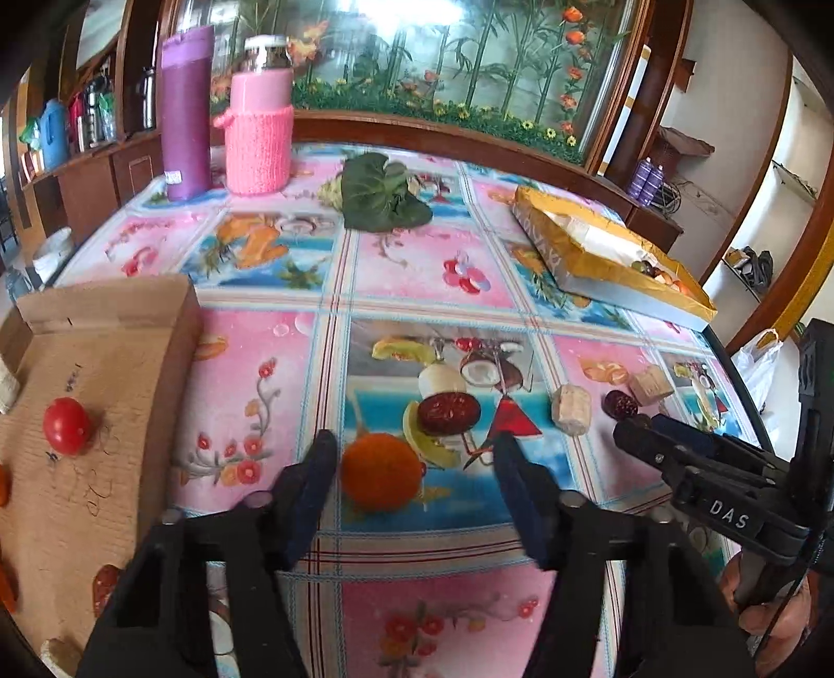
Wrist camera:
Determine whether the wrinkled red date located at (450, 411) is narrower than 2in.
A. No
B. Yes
B. Yes
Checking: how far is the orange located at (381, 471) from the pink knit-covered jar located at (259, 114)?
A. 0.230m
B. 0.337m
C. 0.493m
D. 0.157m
B. 0.337m
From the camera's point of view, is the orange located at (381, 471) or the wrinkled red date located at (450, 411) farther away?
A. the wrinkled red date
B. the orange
A. the wrinkled red date
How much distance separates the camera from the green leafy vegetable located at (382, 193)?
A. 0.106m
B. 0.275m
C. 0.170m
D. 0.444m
B. 0.275m
